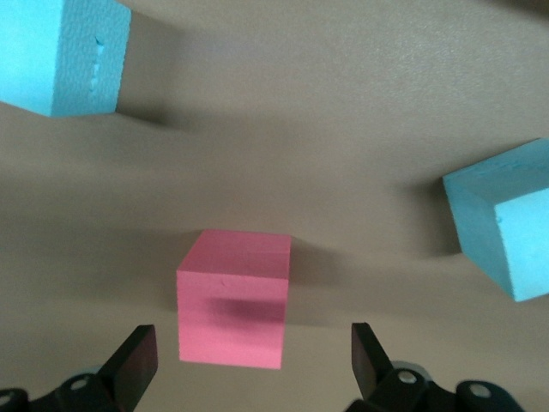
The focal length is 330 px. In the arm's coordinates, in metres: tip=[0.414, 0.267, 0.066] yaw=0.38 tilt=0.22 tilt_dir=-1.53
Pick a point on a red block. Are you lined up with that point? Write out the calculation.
Red block: at (233, 274)
Going straight down, the gripper lands at: (257, 315)
Offset right in the image ~ -0.011 m
Offset up in the image ~ 0.023 m
Image right, in the arm's axes = (cos(yaw), sin(yaw)) = (cos(0.38), sin(0.38)) = (0.929, 0.371)
Image up, in the arm's axes = (-sin(yaw), cos(yaw)) = (-0.371, 0.929)
Move = offset right * image right + offset up * image up = -0.011 * (0.929, 0.371) + 0.023 * (-0.371, 0.929) = (-0.019, 0.017) m
New position = tip + move = (0.414, 0.267) + (-0.019, 0.017) = (0.395, 0.284) m
Length of the move = sqrt((-0.019)**2 + 0.017**2) = 0.025 m
Lined up (within 0.02 m)? 0.025 >= 0.02, so no
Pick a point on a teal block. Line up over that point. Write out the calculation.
Teal block: at (498, 196)
Going straight down, the gripper lands at: (257, 315)
Offset right in the image ~ 0.119 m
Offset up in the image ~ 0.061 m
Image right, in the arm's axes = (cos(yaw), sin(yaw)) = (cos(0.38), sin(0.38)) = (0.929, 0.371)
Image up, in the arm's axes = (-sin(yaw), cos(yaw)) = (-0.371, 0.929)
Move = offset right * image right + offset up * image up = 0.119 * (0.929, 0.371) + 0.061 * (-0.371, 0.929) = (0.088, 0.101) m
New position = tip + move = (0.414, 0.267) + (0.088, 0.101) = (0.502, 0.368) m
Length of the move = sqrt(0.088**2 + 0.101**2) = 0.134 m
Lined up to begin with (within 0.02 m)? 0.134 >= 0.02, so no
